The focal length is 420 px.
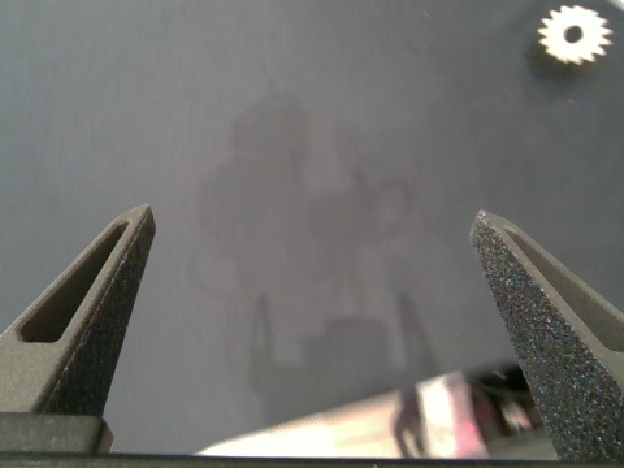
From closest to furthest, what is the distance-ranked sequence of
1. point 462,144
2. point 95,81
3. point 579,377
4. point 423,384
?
point 579,377 < point 423,384 < point 462,144 < point 95,81

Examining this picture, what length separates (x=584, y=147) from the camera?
319mm

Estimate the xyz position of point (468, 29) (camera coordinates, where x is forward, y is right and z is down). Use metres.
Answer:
(0.337, 0.121, -0.160)

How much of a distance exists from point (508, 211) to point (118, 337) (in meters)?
0.29

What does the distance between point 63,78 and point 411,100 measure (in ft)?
0.97

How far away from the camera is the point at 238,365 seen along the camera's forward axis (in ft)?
1.01

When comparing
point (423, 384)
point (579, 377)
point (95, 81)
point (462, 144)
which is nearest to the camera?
point (579, 377)

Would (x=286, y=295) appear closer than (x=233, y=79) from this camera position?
Yes

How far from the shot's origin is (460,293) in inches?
12.12

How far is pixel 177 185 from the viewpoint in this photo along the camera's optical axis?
0.33 metres

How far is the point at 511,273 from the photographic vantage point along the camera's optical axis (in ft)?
0.35

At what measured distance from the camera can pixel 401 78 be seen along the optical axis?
33.4cm

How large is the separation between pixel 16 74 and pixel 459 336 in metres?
0.43

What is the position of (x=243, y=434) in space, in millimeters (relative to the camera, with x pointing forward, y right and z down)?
(299, -49, 144)

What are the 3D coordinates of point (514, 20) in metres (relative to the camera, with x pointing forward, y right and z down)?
(0.336, 0.155, -0.165)

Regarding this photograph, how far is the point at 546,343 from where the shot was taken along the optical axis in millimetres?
94

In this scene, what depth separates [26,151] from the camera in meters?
0.34

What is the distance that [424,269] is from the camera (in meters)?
0.31

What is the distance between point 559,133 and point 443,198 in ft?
0.32

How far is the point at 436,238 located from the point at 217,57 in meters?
0.23

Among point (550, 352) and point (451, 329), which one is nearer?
point (550, 352)

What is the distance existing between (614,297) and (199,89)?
343 millimetres

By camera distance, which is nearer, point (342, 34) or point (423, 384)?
point (423, 384)
